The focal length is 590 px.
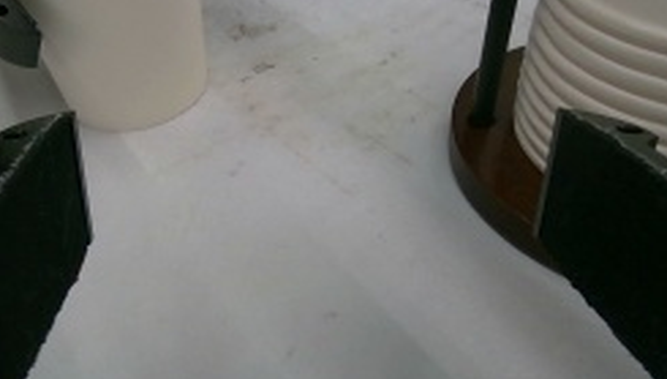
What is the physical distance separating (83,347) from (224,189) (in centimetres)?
6.2

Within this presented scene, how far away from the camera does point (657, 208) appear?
81mm

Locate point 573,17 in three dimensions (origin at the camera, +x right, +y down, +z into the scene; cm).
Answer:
(5.4, -3.9, 14.0)

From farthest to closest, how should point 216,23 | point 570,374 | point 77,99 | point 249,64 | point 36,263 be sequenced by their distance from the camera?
point 216,23 > point 249,64 > point 77,99 > point 570,374 > point 36,263

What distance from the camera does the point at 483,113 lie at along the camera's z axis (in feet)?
0.59

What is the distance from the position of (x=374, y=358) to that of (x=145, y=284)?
6.2 centimetres

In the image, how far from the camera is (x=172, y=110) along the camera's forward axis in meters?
0.20

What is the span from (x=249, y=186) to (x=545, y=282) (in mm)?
86

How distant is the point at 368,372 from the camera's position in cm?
13.5

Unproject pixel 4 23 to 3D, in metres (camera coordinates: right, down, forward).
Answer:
(-0.098, -0.049, 0.164)

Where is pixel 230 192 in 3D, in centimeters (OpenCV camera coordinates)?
(-3.2, 0.1, 17.9)

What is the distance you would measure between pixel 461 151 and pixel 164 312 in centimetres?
9.4

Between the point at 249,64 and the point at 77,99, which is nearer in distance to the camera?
the point at 77,99

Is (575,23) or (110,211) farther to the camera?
(110,211)

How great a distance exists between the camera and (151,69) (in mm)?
189

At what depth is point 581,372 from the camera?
0.14 metres

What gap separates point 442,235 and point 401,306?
0.03 meters

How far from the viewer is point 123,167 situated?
188 millimetres

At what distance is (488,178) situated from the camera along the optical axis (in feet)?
0.54

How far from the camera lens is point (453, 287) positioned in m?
0.15

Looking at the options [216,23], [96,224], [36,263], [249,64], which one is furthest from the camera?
[216,23]

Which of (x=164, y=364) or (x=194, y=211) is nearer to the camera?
(x=164, y=364)

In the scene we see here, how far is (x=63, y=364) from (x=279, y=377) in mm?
52
